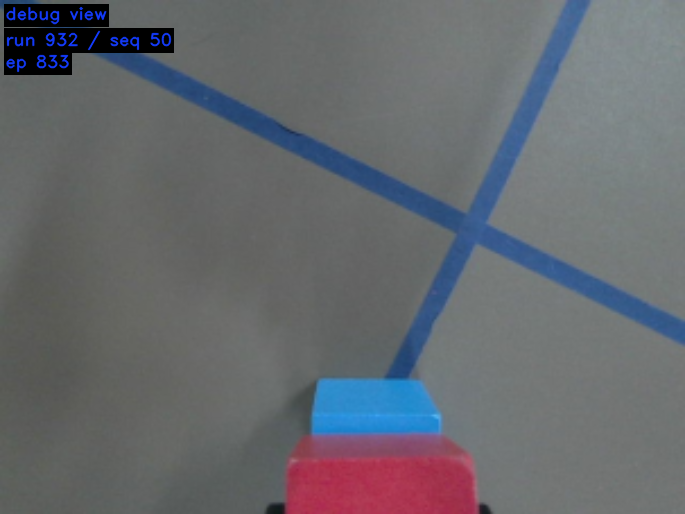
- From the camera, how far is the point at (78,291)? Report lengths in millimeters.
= 235
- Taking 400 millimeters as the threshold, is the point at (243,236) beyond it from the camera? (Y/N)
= N
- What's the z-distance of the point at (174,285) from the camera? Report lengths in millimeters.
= 234
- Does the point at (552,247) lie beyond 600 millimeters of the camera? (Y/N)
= N
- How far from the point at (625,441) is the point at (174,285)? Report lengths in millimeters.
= 225
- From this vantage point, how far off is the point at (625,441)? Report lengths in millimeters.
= 233
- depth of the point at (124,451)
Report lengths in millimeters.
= 237
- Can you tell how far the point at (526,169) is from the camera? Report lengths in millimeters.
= 229
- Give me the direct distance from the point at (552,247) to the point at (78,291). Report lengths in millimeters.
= 223
